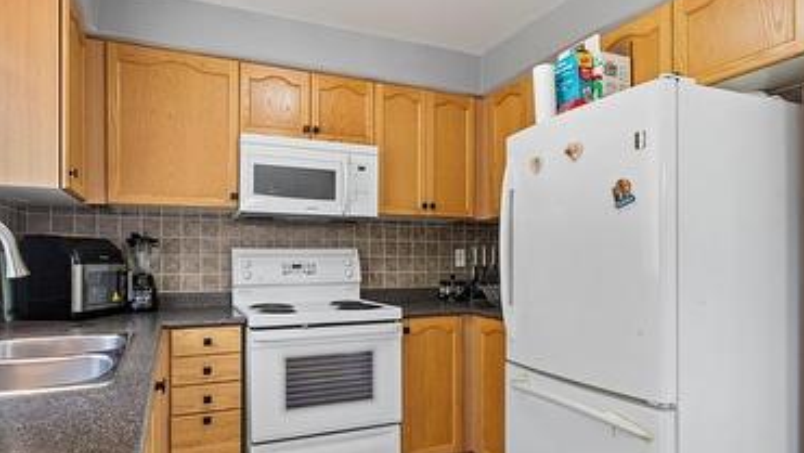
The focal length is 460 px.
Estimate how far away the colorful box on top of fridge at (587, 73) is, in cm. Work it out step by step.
Opposite edges: (554, 77), (631, 77)
Actual size ≈ 28.8 cm
Size in the image = 631 − 554 = 77 px
Depth = focal length × actual size / size in the image = 460 × 28.8 / 77 = 172.1 cm
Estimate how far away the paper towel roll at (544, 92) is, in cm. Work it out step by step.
Opposite edges: (542, 63), (546, 119)
Actual size ≈ 21.7 cm
Size in the image = √((546 − 542)² + (119 − 63)²) = 56 px
Depth = focal length × actual size / size in the image = 460 × 21.7 / 56 = 178.2 cm
